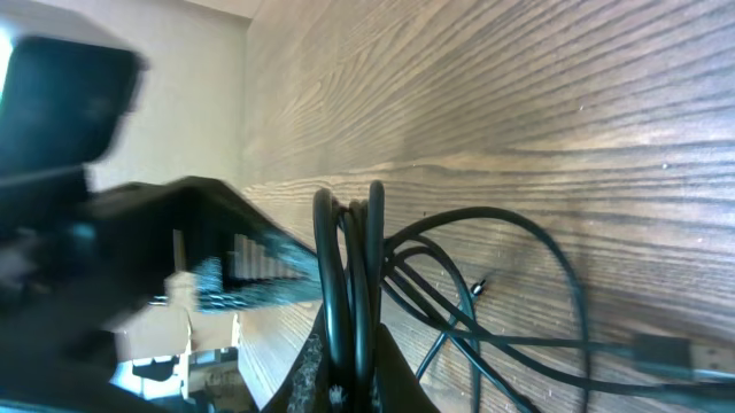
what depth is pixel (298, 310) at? Pixel (298, 310) sits 52.8 cm from the camera.
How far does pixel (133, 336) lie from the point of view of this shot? The photo places pixel (133, 336) at a depth of 79.5 cm.
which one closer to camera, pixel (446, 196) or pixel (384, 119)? Of pixel (384, 119) and pixel (446, 196), the one nearer the lens is pixel (446, 196).
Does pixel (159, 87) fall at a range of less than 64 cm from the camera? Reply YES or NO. NO
